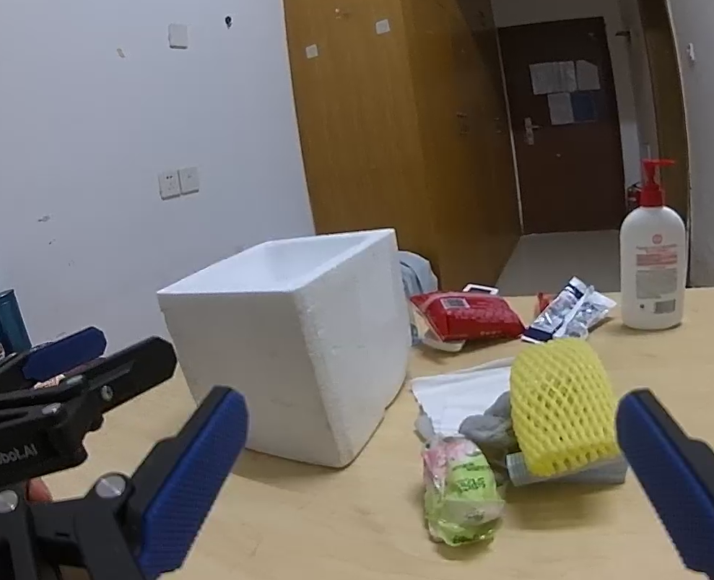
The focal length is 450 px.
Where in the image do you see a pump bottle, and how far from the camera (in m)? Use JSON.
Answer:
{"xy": [652, 256], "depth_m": 0.408}

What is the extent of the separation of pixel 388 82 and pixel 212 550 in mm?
1788

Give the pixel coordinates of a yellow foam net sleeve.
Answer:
[564, 404]

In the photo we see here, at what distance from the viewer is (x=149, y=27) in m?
1.19

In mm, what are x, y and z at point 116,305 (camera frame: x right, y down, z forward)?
(-725, 54, 1186)

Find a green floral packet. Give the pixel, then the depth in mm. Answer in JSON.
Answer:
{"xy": [463, 486], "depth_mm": 260}

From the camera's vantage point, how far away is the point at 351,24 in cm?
168.3

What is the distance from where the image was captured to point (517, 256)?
3.45 meters

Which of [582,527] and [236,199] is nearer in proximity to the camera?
[582,527]

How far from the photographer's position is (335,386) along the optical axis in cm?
33.7

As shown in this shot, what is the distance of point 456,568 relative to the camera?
23.0 centimetres

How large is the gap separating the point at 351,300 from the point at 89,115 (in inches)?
46.24

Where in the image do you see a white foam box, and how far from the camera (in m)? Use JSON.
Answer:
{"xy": [292, 349], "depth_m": 0.321}

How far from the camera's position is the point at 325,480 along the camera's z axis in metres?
0.34

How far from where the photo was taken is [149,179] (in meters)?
1.28

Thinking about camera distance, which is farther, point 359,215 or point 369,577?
point 359,215

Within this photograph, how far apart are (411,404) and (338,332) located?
0.14 meters

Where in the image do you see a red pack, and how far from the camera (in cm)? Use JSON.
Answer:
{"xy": [466, 314], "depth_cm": 49.6}

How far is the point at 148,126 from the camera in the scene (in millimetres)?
1257

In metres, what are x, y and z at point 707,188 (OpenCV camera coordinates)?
(1.577, -0.449, 1.506)

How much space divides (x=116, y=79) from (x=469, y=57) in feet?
7.33

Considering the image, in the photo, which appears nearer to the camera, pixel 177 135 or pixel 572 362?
pixel 572 362

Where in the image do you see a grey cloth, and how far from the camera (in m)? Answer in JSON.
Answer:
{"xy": [488, 425], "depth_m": 0.304}
